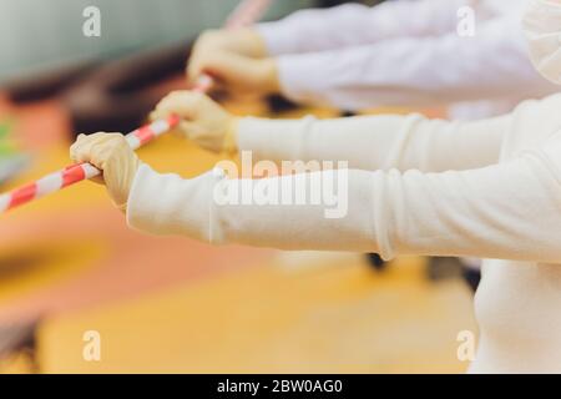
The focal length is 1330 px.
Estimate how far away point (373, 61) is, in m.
1.860
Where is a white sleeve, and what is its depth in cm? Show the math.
Location: (418, 71)
Endpoints: (281, 81), (530, 64)
Size in the image = √((530 - 281)² + (81 - 64)²) = 250 px
Physical size ≈ 35.0 cm
Distance = focal length · physical size / size in the image = 1330 · 35.0 / 250 = 186.2 cm
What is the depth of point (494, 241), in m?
1.386
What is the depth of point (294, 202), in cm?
139.2
